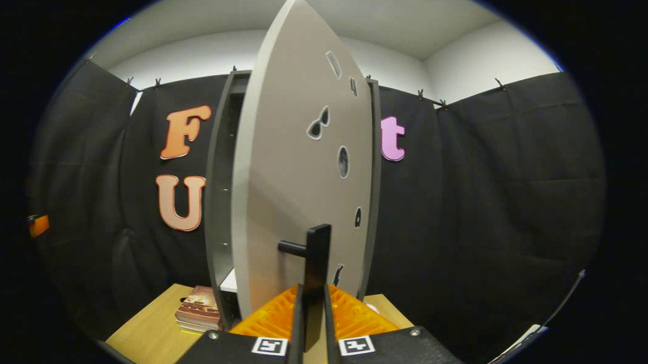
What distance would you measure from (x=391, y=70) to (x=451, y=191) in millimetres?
1180

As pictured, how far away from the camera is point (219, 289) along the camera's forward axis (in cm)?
42.1

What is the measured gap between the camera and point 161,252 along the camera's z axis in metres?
0.720

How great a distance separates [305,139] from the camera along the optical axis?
0.182 m

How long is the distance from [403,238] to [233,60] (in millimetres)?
1641

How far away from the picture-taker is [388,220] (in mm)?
1092

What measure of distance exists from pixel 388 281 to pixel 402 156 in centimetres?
90.6

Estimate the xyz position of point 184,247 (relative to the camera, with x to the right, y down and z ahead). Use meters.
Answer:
(-0.695, 0.358, 0.741)

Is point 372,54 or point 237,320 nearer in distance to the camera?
point 237,320

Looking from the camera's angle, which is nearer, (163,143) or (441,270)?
(163,143)

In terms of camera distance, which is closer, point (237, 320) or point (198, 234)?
point (237, 320)

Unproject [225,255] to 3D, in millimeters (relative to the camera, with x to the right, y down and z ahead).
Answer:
(-290, 242, 485)

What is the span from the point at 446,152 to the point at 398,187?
1.689 feet

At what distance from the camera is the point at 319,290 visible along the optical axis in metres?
0.131

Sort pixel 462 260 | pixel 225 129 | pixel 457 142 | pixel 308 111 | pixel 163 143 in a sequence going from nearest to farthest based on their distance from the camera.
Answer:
pixel 308 111
pixel 225 129
pixel 163 143
pixel 462 260
pixel 457 142

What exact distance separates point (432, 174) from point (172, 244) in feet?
5.288

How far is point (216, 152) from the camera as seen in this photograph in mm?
423

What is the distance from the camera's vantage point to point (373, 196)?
49.3cm

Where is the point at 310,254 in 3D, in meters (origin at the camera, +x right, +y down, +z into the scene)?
(-0.009, 0.057, 0.129)

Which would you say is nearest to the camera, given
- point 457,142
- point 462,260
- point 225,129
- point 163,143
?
point 225,129

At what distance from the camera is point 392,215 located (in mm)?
1098

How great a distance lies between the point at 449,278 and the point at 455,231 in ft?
1.161

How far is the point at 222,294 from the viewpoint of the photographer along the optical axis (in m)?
0.430
